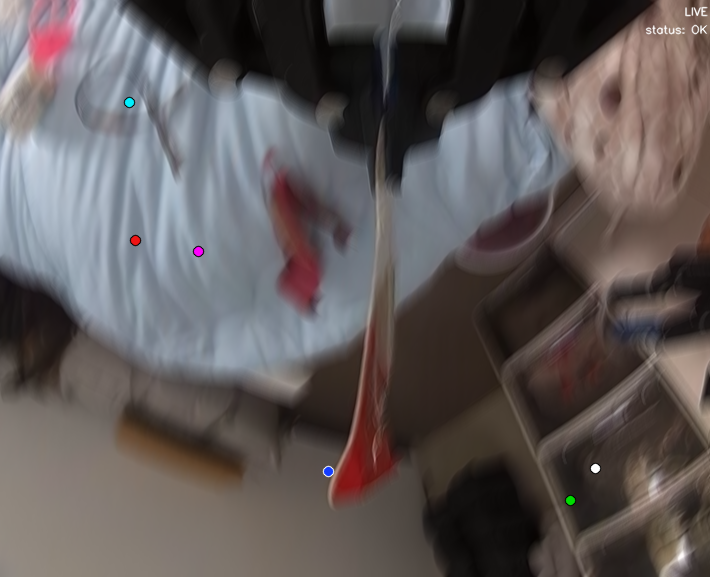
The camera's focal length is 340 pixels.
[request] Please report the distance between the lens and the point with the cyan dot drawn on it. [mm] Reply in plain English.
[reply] 222 millimetres.
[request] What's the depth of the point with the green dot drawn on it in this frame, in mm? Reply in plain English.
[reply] Depth: 591 millimetres.
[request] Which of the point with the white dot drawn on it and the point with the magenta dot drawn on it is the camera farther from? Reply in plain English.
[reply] The farther one is the point with the white dot drawn on it.
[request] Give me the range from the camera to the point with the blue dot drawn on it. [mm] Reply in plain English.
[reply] Somewhere near 1289 millimetres.
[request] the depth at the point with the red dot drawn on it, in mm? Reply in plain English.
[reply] It's 293 millimetres away.
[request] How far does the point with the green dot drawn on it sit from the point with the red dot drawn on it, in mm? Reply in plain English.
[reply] Around 959 millimetres.
